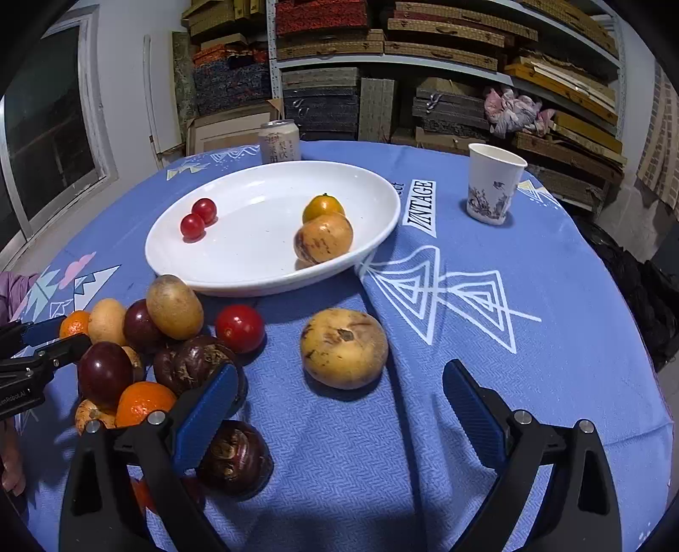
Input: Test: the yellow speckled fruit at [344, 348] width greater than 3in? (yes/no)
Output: No
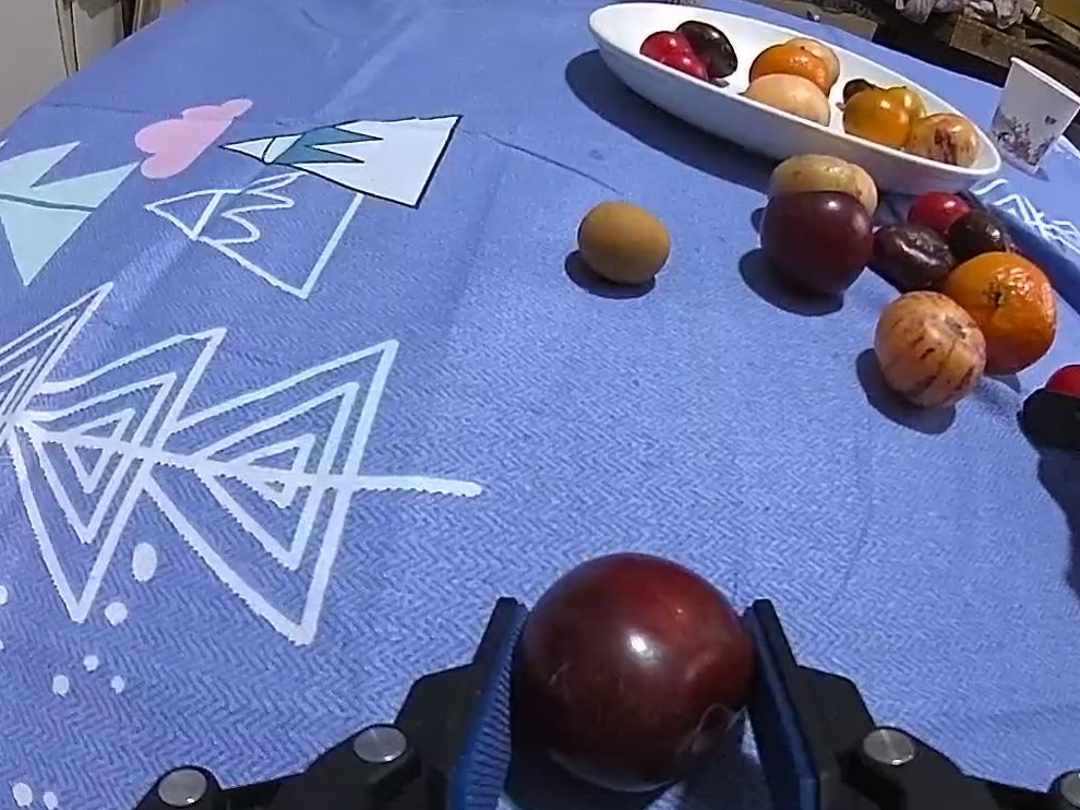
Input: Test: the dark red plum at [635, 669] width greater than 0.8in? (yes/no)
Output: Yes
